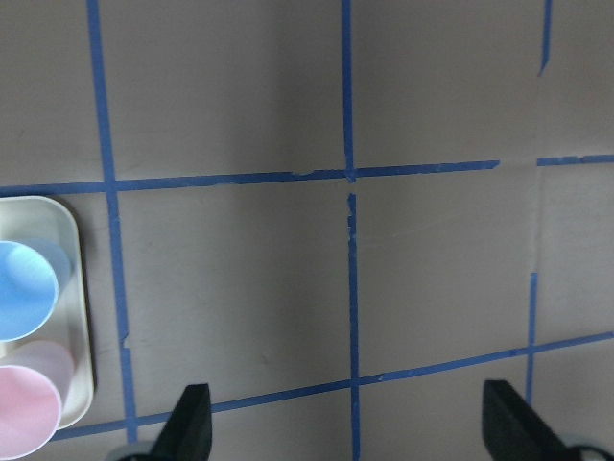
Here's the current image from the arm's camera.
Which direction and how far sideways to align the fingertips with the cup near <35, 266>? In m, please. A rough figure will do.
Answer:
Left by 0.24 metres
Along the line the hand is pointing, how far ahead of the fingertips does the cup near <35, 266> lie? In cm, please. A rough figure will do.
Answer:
20 centimetres
